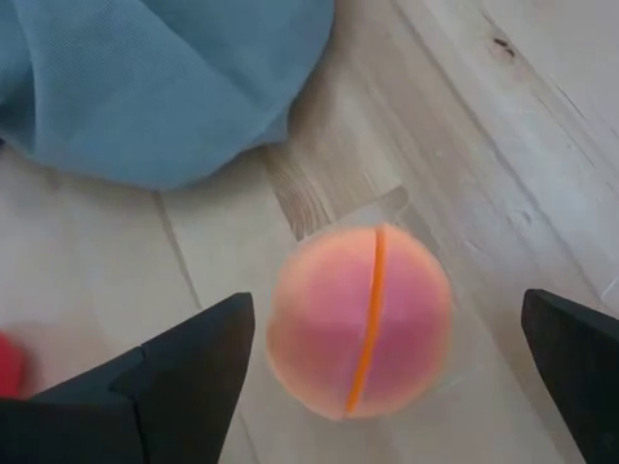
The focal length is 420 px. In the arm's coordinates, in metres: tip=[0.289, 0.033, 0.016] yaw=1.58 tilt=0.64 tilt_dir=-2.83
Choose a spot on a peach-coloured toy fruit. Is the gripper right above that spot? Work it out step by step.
Peach-coloured toy fruit: at (361, 317)
Where the gripper would land: (390, 305)
Gap right in the image ~ -0.006 m
Gap up in the image ~ -0.003 m
Image right, in the arm's axes = (cos(yaw), sin(yaw)) = (cos(1.58), sin(1.58)) = (-0.009, 1.000)
Image up, in the arm's axes = (-sin(yaw), cos(yaw)) = (-1.000, -0.009)
Move = gap right * image right + gap up * image up = -0.006 * (-0.009, 1.000) + (-0.003) * (-1.000, -0.009) = (0.003, -0.006) m
Target = tip + move = (0.289, 0.033) + (0.003, -0.006) = (0.292, 0.027) m
Distance to move = sqrt(0.003**2 + (-0.006)**2) = 0.007 m
Lined up (within 0.02 m)? 0.007 < 0.02, so yes
